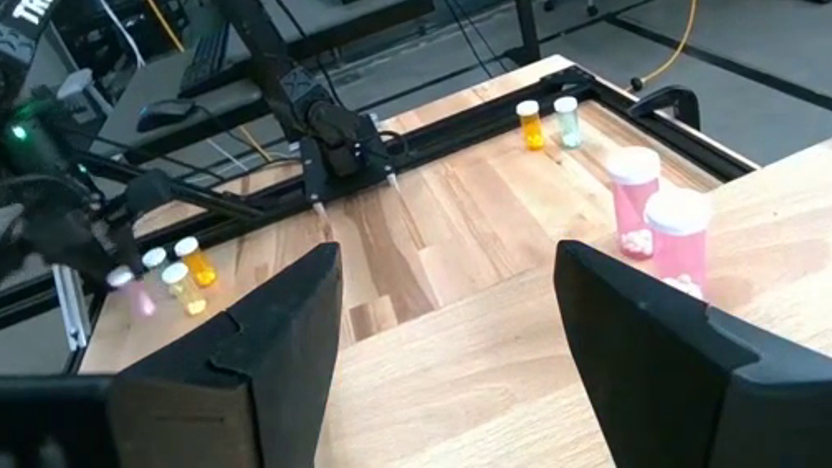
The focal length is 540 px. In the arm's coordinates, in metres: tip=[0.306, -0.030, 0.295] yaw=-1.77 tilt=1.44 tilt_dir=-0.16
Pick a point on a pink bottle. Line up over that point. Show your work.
Pink bottle: pixel (680, 205)
Going straight down, the gripper lands: below the picture
Gap right in the picture ~ 0.092 m
Gap up in the picture ~ 0.120 m
Picture right, in the arm's axes = (cos(yaw), sin(yaw)) = (cos(-1.77), sin(-1.77)) = (-0.198, -0.980)
Picture up, in the arm's axes = (-sin(yaw), cos(yaw)) = (0.980, -0.198)
Move = gap right * picture right + gap up * picture up = 0.092 * (-0.198, -0.980) + 0.120 * (0.980, -0.198) = (0.099, -0.114) m
Target = tip + move = (0.306, -0.030) + (0.099, -0.114) = (0.405, -0.144) m
Length of the move = sqrt(0.099**2 + (-0.114)**2) = 0.151 m
Lined up already (within 0.02 m)? 0.151 >= 0.02, so no
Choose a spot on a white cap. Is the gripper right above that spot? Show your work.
White cap: pixel (632, 164)
Going straight down, the gripper lands: below the picture
Gap right in the picture ~ 0.084 m
Gap up in the picture ~ 0.158 m
Picture right, in the arm's axes = (cos(yaw), sin(yaw)) = (cos(-1.77), sin(-1.77)) = (-0.198, -0.980)
Picture up, in the arm's axes = (-sin(yaw), cos(yaw)) = (0.980, -0.198)
Move = gap right * picture right + gap up * picture up = 0.084 * (-0.198, -0.980) + 0.158 * (0.980, -0.198) = (0.138, -0.114) m
Target = tip + move = (0.306, -0.030) + (0.138, -0.114) = (0.444, -0.144) m
Length of the move = sqrt(0.138**2 + (-0.114)**2) = 0.179 m
Lined up (within 0.02 m)? 0.179 >= 0.02, so no
